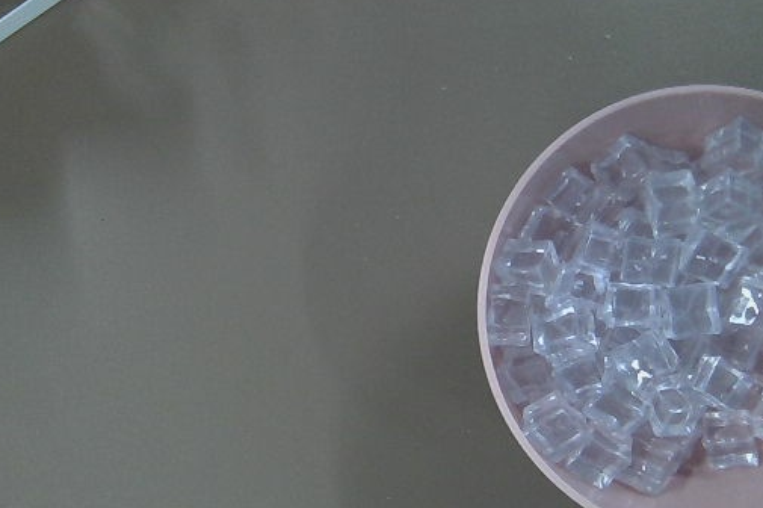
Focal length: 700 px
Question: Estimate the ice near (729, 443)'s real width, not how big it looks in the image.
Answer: Close to 2.4 centimeters.

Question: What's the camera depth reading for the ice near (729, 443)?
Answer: 34.6 centimeters from the camera.

